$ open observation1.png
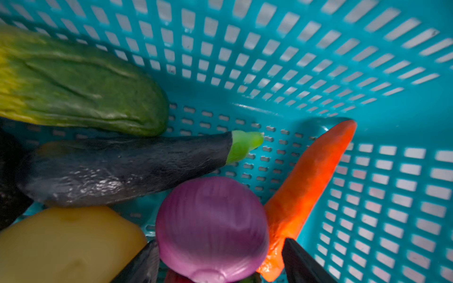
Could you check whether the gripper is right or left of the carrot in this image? Left
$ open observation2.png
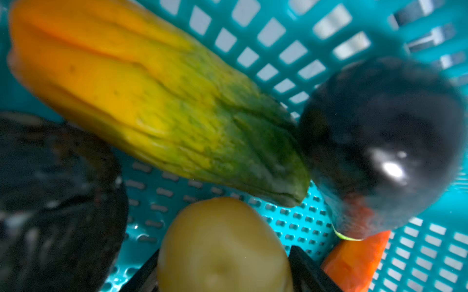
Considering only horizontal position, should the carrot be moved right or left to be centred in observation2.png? Left
